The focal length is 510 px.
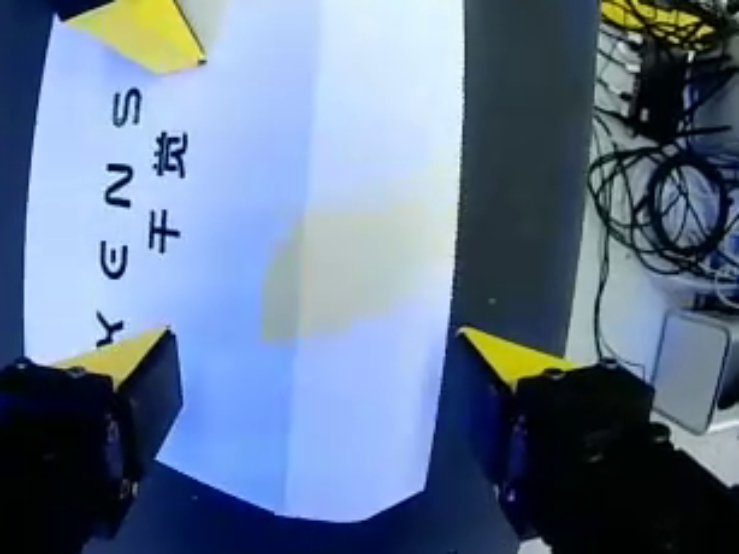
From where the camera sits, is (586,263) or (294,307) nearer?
(294,307)

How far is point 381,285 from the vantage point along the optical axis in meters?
0.129

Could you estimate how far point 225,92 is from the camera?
0.438ft

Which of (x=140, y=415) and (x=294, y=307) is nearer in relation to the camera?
(x=140, y=415)

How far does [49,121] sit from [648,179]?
104.9cm

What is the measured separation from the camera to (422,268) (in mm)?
133

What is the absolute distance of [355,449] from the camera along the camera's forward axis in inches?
5.22

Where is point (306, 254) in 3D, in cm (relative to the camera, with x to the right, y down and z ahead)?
(-1.6, -0.6, 12.6)

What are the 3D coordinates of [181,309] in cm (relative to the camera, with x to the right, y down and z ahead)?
(-5.4, 1.1, 14.3)

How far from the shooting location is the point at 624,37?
0.906 meters

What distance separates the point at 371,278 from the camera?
129 mm

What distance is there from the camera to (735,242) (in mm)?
906

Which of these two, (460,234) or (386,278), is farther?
(460,234)

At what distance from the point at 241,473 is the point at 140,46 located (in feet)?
0.412

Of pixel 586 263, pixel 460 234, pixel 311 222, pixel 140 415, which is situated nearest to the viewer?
pixel 140 415

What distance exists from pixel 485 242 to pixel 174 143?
0.153m

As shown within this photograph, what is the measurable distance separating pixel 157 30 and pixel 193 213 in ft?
0.175

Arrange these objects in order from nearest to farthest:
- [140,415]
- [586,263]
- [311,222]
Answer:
[140,415], [311,222], [586,263]

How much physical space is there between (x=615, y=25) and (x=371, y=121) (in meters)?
1.072

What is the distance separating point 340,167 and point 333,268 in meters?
0.025

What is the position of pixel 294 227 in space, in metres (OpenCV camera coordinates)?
(-0.019, -0.012, 0.127)

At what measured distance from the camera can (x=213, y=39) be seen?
134 millimetres

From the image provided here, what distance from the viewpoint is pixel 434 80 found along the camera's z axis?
12.9 cm
